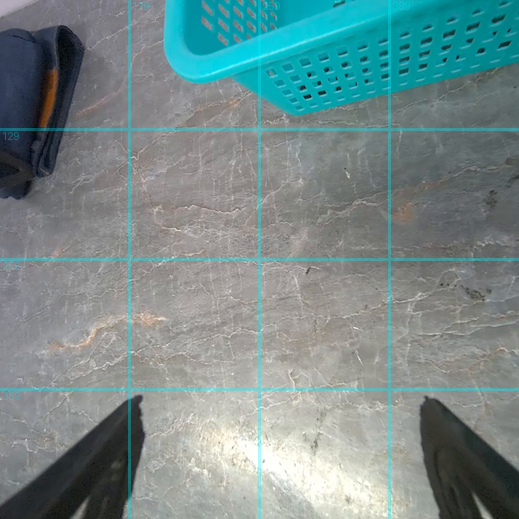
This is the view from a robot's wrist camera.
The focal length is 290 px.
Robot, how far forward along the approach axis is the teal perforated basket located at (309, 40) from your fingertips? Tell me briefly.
91 mm along the approach axis.

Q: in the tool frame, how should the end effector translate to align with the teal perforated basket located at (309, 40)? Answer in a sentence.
I'd say 16 mm to the right and 107 mm up.

